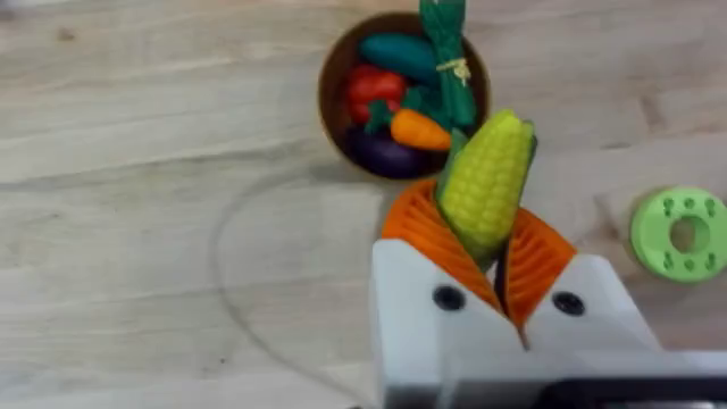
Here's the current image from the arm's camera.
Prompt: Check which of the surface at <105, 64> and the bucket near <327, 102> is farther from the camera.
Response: the surface at <105, 64>

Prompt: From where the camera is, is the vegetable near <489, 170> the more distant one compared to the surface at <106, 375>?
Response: no

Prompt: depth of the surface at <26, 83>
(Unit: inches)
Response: around 18.9in

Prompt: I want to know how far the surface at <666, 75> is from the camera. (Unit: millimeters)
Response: around 443mm

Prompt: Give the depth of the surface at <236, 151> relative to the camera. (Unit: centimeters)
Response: around 45.3cm

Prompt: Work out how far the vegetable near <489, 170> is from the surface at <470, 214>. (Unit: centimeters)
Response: around 1.9cm

